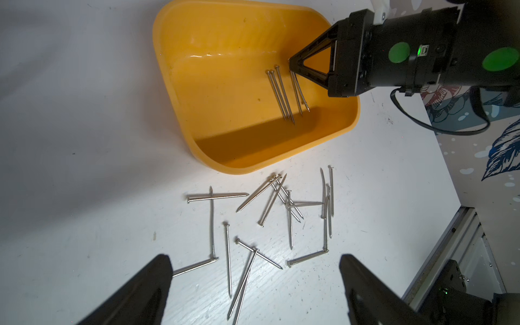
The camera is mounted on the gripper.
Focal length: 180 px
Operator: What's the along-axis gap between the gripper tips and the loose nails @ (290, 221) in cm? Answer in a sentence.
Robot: In the gripper's forward direction, the gap from the tips to the loose nails @ (290, 221) measures 12.4 centimeters.
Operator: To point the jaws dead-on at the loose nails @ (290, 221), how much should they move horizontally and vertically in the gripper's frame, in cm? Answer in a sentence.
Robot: To line the gripper up with the loose nails @ (290, 221) in its own frame, it should move 4.6 centimeters right and 9.6 centimeters down.
